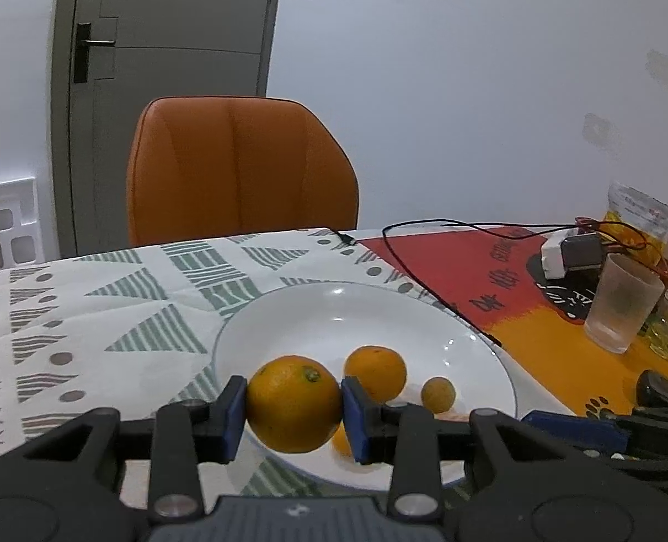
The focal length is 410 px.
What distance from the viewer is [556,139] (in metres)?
0.748

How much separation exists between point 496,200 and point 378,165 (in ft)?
1.378

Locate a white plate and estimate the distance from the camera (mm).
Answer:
(290, 306), 322 mm

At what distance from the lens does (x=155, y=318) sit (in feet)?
1.046

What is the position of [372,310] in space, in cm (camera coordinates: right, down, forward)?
(3.3, 3.4, 34.5)

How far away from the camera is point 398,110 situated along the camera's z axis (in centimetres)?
110.0

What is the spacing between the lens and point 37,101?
3.610 feet

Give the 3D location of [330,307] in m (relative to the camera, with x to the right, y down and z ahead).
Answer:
(-0.003, 0.030, 0.338)

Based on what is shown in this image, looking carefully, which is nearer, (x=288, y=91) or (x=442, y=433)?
(x=442, y=433)

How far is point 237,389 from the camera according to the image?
0.125 m

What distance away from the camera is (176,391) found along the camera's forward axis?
0.825ft

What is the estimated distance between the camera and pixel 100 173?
1.370 metres

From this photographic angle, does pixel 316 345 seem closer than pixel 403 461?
No

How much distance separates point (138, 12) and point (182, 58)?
0.883 feet

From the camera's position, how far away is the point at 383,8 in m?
1.044

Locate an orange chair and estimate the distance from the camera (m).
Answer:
(241, 168), 0.756 m

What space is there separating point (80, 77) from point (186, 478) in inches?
62.92

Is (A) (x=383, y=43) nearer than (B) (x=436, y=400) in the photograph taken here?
No

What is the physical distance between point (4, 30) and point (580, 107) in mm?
1730

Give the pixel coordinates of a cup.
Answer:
(621, 303)
